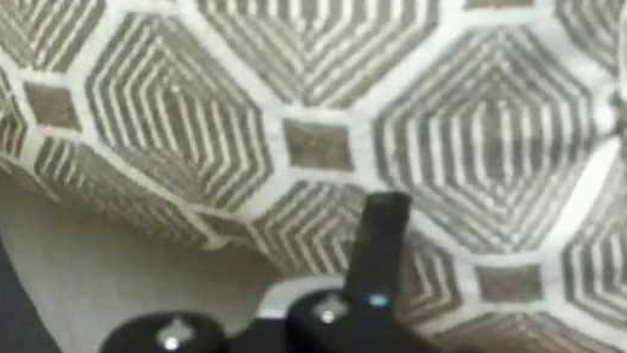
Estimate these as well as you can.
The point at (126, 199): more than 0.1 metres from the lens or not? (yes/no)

Yes.

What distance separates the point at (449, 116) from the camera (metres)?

Roughly 0.154 metres.

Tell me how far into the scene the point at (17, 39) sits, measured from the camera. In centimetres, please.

Roughly 19.3 centimetres.

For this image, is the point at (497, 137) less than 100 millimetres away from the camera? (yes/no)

No.

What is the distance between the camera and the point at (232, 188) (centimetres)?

Roughly 18.3 centimetres.

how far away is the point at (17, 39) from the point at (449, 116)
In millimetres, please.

Roughly 94 millimetres.

